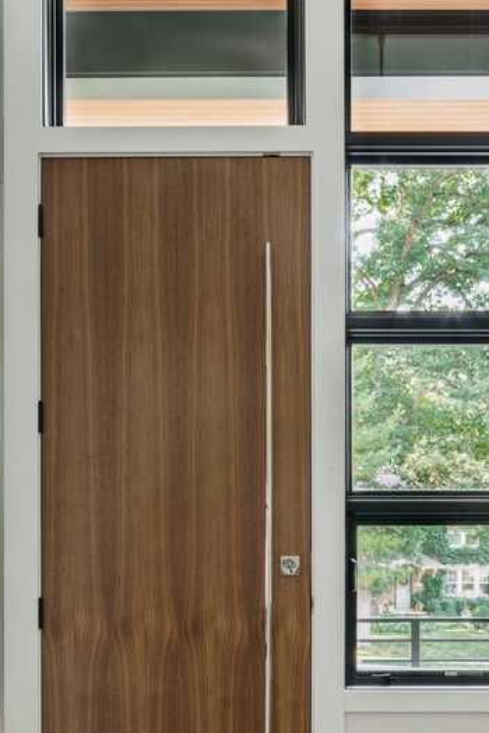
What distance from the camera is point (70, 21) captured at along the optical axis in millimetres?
3094

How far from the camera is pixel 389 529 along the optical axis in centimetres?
307

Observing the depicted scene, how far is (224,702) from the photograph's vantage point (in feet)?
9.68

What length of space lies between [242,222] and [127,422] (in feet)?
2.18

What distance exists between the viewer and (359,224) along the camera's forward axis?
3083 mm

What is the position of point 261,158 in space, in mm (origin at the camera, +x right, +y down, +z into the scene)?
(51, -607, 2977)

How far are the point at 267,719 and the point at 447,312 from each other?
4.20ft

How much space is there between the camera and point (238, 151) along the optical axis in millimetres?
2967

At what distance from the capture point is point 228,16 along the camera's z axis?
10.2 ft

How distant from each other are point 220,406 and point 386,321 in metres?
0.56

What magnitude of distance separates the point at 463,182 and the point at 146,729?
184 centimetres

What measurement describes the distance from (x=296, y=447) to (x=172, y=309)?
0.54 meters

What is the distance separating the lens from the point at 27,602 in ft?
9.68

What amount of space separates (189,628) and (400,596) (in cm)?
63

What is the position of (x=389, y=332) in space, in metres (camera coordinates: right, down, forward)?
(0.43, -0.10, 3.05)

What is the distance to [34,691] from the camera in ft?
9.68

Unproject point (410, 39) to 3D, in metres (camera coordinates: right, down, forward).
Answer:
(0.50, -0.99, 3.09)

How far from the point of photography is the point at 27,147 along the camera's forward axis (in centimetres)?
296
